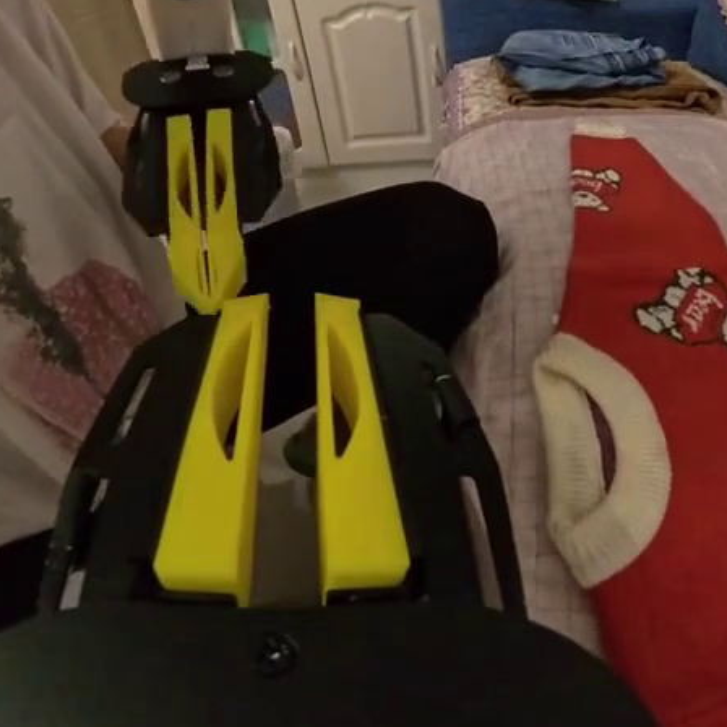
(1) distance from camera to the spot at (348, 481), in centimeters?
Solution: It's 7.6 cm away.
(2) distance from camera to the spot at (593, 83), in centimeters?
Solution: It's 74.7 cm away.
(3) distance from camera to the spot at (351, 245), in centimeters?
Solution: It's 45.9 cm away.
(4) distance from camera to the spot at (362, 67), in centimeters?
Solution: It's 155.6 cm away.
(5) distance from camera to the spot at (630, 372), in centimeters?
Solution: It's 35.1 cm away.
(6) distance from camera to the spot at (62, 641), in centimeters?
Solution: It's 4.4 cm away.
